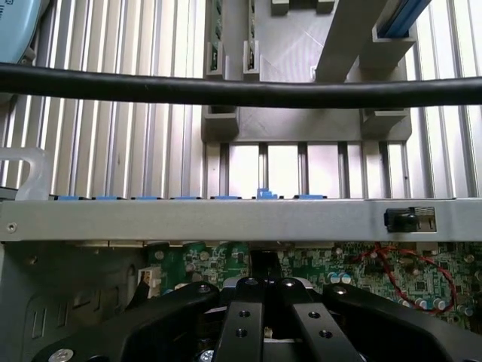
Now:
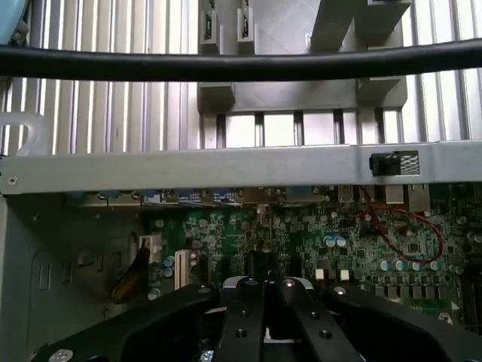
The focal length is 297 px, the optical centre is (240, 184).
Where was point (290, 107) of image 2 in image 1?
[294, 138]
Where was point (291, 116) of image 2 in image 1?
[295, 147]
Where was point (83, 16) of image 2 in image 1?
[90, 43]
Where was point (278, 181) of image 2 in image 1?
[290, 235]
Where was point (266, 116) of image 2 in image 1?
[270, 146]
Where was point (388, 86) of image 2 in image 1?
[393, 121]
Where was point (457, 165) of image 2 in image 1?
[475, 223]
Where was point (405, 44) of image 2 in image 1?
[409, 77]
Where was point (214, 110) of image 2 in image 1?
[218, 139]
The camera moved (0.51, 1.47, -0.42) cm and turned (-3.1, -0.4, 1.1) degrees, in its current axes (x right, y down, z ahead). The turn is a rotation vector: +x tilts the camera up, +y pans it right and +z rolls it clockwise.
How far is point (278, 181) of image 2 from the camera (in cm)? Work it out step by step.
In image 1: (290, 235)
Lens distortion: small
With the camera's turn undone = (290, 235) rotated by (3.1, 0.4, -1.1) degrees = (293, 218)
Disparity in y = 218 − 181 = 37 px
Pixels from centre = 218 − 184 = 34 px
Depth = (focal length × move down − pixels from centre × move ahead) / disparity = (297 × 1.47 − 34 × (-0.42)) / 37 = (436.59 − (-14.28)) / 37 = 450.87 / 37 = 12.2 cm
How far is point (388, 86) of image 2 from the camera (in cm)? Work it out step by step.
In image 1: (393, 121)
Lens distortion: small
With the camera's turn undone = (393, 121) rotated by (3.1, 0.4, -1.1) degrees = (396, 101)
Disparity in y = 101 − 86 = 15 px
Pixels from centre = 101 − 184 = -83 px
Depth = (focal length × move down − pixels from centre × move ahead) / disparity = (297 × 1.47 − (-83) × (-0.42)) / 15 = (436.59 − 34.86) / 15 = 401.73 / 15 = 26.8 cm
